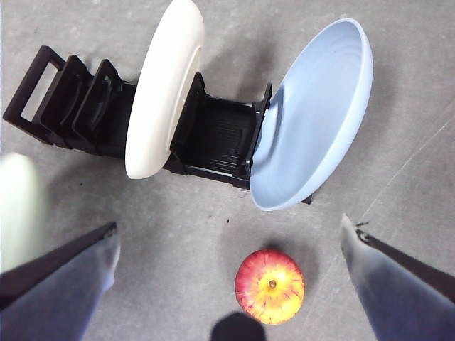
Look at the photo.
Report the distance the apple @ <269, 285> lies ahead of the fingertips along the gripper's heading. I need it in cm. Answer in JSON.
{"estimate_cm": 13.4}

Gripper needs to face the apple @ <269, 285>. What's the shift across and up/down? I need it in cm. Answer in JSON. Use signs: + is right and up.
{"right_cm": 3.6, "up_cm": -14.5}

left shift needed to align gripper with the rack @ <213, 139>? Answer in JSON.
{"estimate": true}

